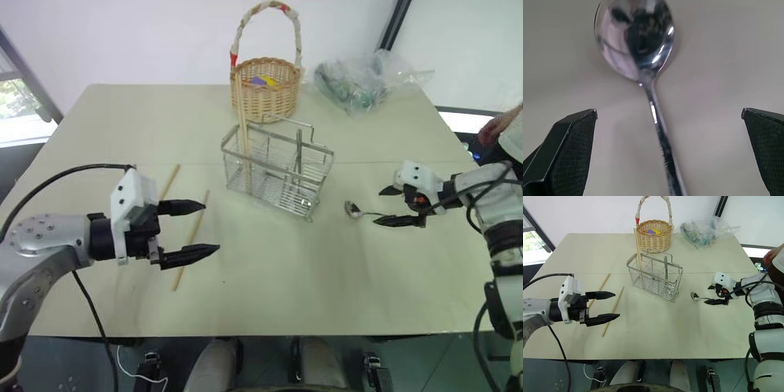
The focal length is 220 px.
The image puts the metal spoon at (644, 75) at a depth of 5 inches.
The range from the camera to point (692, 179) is 4 inches.
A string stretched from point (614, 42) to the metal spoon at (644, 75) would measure 1 inch.
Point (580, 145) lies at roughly 3 inches from the camera.
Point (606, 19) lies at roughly 5 inches from the camera.
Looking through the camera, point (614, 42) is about 5 inches away.
